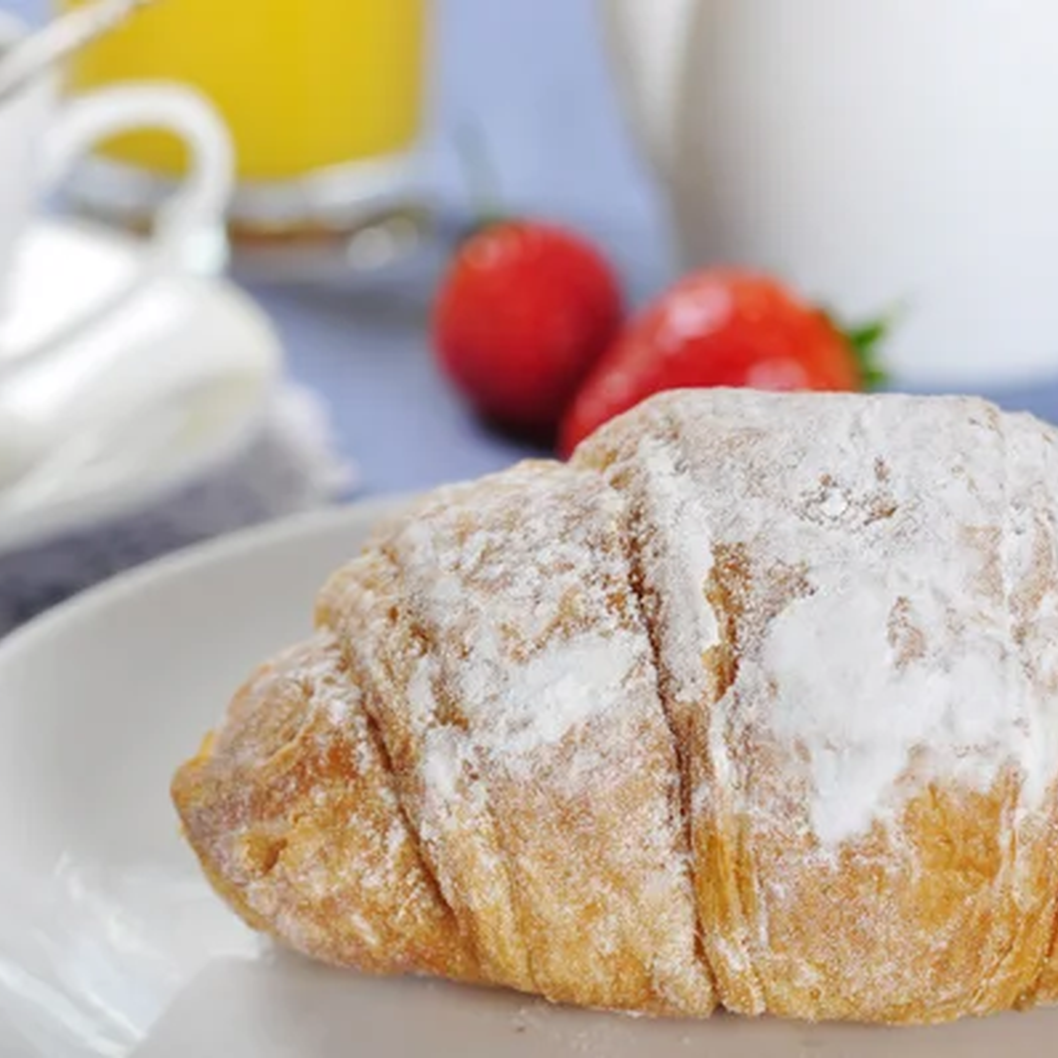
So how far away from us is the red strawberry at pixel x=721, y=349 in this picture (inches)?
Maybe 20.7 in.
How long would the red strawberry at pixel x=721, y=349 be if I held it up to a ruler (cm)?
It's about 4.2 cm long.
